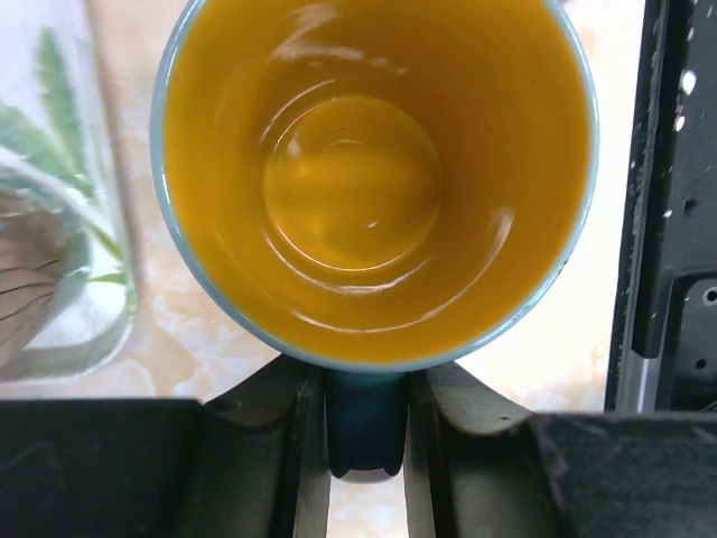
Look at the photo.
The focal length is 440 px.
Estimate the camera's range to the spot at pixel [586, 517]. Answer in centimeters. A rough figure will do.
3 cm.
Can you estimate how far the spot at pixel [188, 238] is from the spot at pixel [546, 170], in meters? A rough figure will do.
0.08 m.
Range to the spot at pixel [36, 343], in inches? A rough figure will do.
8 in.
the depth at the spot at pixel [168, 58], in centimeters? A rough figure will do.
8 cm.
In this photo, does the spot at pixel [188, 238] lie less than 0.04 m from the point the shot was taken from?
No.
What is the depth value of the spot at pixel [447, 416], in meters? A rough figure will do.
0.07 m.
